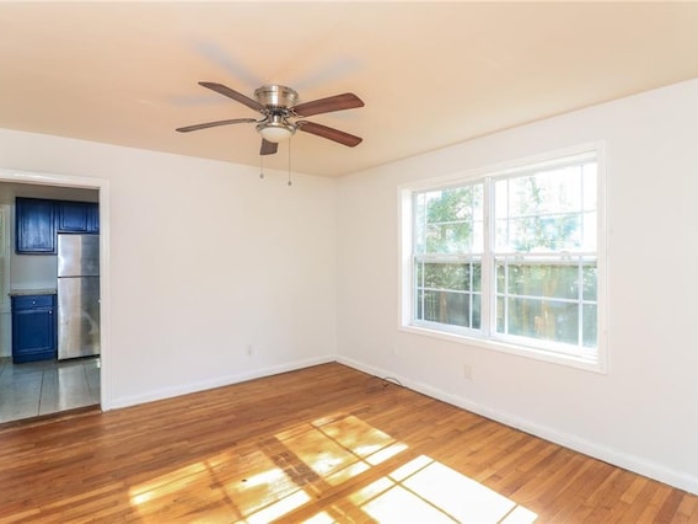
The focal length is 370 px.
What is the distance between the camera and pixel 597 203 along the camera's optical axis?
273 centimetres

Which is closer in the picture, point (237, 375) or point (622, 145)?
point (622, 145)

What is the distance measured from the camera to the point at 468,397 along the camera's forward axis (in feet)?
11.5

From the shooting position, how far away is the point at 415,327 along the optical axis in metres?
4.08

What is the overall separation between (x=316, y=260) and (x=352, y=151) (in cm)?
170

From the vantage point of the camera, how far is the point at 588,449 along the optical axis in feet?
8.94

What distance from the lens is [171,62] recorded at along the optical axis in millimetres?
1988

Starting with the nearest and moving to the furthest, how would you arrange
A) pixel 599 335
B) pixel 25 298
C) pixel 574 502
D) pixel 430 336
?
1. pixel 574 502
2. pixel 599 335
3. pixel 430 336
4. pixel 25 298

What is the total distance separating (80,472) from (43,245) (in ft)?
13.9

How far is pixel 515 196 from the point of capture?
3.32m

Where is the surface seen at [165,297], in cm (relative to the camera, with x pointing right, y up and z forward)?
(-193, -37, 378)

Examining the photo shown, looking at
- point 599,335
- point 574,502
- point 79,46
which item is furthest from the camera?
point 599,335

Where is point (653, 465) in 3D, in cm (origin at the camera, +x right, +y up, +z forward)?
(199, -133, 247)

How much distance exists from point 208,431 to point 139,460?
56 centimetres

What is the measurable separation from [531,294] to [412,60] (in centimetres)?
219

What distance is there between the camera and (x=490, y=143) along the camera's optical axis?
335 cm

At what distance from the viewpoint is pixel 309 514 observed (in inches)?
81.6

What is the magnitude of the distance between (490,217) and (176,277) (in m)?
3.24

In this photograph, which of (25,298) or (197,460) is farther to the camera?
(25,298)

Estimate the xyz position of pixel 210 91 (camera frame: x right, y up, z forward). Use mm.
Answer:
(-901, 1106, 2354)

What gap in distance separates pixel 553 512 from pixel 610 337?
1.24 metres

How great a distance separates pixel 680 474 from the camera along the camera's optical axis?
2365 mm
